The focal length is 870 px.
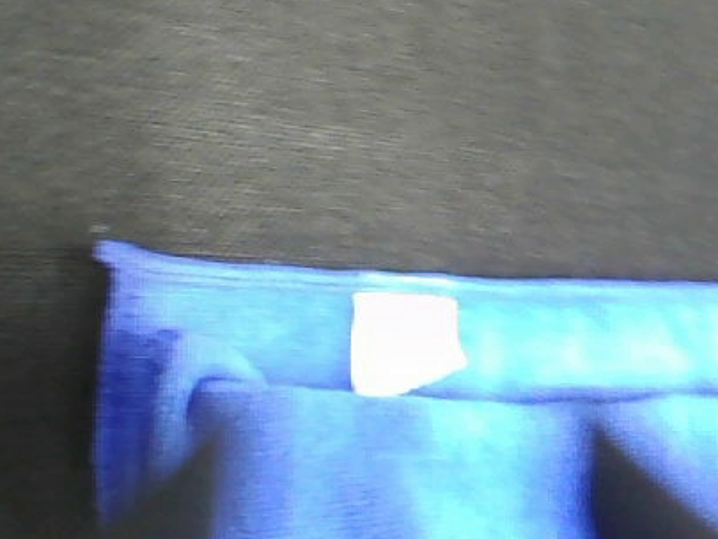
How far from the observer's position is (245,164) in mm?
197

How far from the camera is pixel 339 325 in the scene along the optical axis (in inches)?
7.76

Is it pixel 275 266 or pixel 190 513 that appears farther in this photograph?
pixel 275 266

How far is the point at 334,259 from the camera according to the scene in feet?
0.655

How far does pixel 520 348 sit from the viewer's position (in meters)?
0.217

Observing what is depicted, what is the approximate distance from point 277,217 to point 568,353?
83 millimetres

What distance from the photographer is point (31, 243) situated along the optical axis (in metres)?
0.174

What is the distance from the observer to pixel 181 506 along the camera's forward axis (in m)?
0.103

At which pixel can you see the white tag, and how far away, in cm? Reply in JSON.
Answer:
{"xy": [405, 341], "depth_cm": 20.4}

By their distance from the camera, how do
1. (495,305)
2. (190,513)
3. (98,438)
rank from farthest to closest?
(495,305) > (98,438) > (190,513)

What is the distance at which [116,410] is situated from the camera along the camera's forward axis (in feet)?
0.557

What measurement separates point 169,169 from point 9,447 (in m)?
0.063

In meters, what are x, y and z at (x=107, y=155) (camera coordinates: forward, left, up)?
(0.185, 0.053, 0.024)

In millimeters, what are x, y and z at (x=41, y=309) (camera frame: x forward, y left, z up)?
(170, 60, -7)

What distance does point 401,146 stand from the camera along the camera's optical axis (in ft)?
0.717

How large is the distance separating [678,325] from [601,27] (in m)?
0.098

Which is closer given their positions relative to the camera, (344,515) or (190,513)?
(190,513)

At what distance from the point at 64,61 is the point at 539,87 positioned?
129mm
